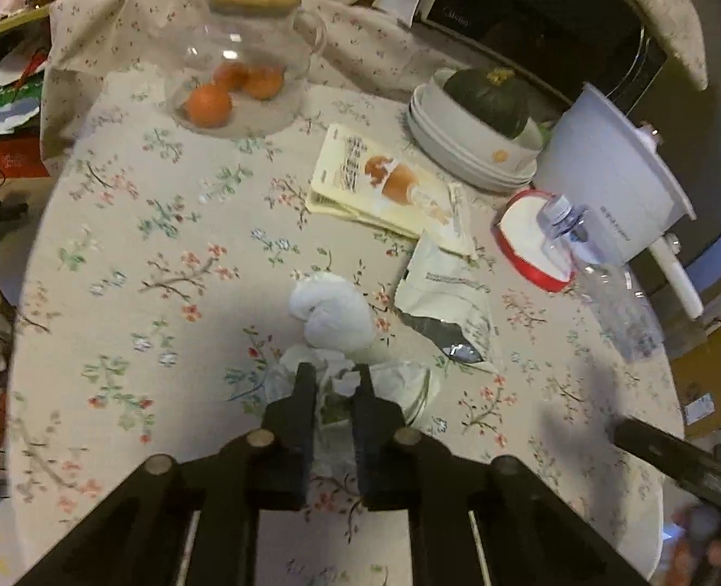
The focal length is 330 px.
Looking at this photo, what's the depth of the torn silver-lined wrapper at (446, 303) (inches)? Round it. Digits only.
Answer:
8
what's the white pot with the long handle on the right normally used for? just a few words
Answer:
cooking food
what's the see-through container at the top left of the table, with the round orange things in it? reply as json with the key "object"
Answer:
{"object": "glass jug"}
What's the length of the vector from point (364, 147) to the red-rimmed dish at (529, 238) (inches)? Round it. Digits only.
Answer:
8
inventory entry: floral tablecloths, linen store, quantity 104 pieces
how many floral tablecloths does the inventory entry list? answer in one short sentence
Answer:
the entry lists 104 pieces.
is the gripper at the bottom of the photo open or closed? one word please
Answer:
closed
